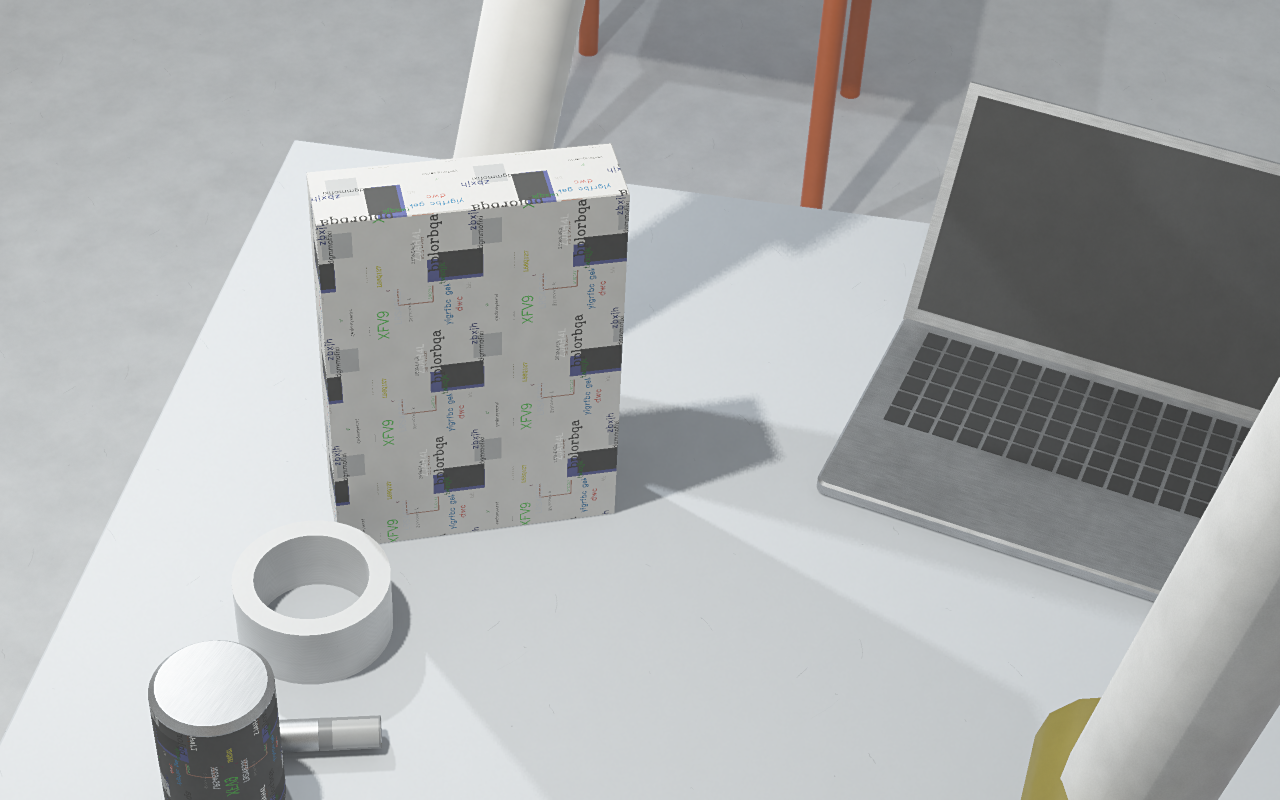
Q1. What's the z-distance of the box at (471, 338) from the camera? (Unit: metres) Leave out the unit.
A1. 1.42

Q2. Which of the two, the battery at (331, 733) or the laptop at (1074, 343), is further from the camera?
A2. laptop

Q3. Pixel (1125, 776) — depth? (Unit: metres) Leave out the unit.
A3. 1.14

Q4. Given pixel (925, 200) and pixel (1109, 377), return the one farther from the camera.
A4. pixel (925, 200)

Q5. Depth to pixel (122, 48), please. (Unit: metres) Leave out the unit.
A5. 3.08

Q6. Camera distance of pixel (1030, 358)? (Unit: metres) Leave out the unit.
A6. 1.69

Q7. From the camera's point of view, is pixel (1165, 288) more than 3.1 m away?
A7. no

Q8. what is distance of pixel (206, 212) to the camera
(Unit: metres) Leave out the unit.
A8. 2.81

